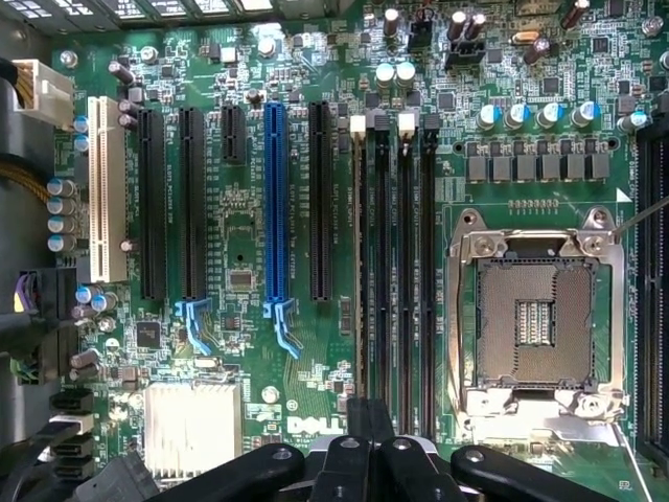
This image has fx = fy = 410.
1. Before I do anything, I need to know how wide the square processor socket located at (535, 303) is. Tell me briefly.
Best guess: 1.9 in.
